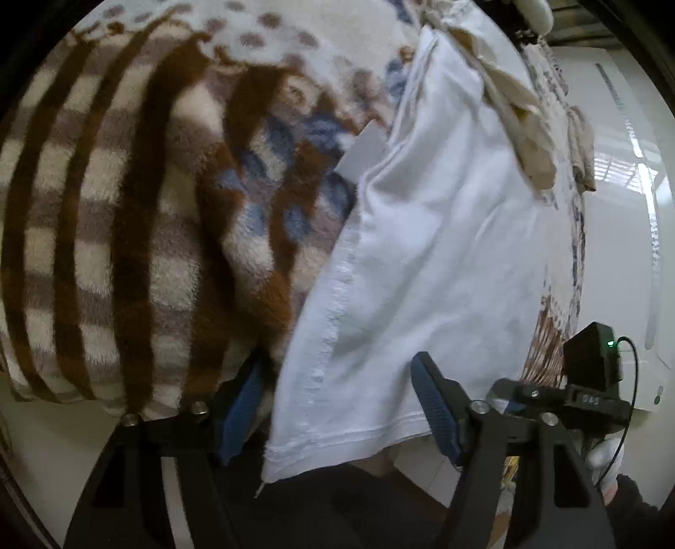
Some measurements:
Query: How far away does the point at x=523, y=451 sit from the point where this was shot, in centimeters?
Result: 6.3 centimeters
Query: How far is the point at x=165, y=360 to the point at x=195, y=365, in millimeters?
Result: 12 millimeters
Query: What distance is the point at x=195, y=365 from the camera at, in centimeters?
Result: 8.3 centimeters
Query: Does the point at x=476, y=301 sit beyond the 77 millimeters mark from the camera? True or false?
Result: true
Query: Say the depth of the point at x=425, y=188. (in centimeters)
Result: 11.4 centimeters
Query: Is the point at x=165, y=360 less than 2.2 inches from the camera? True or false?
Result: false
